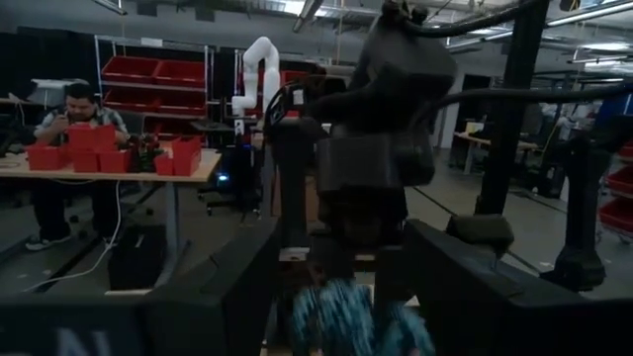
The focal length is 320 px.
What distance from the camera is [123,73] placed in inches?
157.77

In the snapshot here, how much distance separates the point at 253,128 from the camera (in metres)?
2.151

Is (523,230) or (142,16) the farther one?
(142,16)

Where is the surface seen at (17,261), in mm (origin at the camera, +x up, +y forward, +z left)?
(-596, 2354, 2238)

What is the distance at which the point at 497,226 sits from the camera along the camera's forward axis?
0.196 metres

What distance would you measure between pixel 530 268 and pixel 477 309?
3.457 meters

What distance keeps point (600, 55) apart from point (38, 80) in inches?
319.24

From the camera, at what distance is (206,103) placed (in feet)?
13.372

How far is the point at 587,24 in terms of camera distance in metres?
5.022

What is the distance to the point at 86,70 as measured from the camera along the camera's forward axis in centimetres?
403.4

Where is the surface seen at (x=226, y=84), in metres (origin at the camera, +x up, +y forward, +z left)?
(1.240, 4.101, 1.193)

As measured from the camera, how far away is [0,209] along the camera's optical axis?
311.4 centimetres

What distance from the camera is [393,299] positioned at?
196 mm

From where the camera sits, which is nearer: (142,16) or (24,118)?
(24,118)

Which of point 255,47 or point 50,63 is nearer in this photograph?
point 255,47

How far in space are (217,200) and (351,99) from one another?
370.6cm

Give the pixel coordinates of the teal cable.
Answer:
(348, 315)

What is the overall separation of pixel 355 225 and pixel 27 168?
2.444 meters
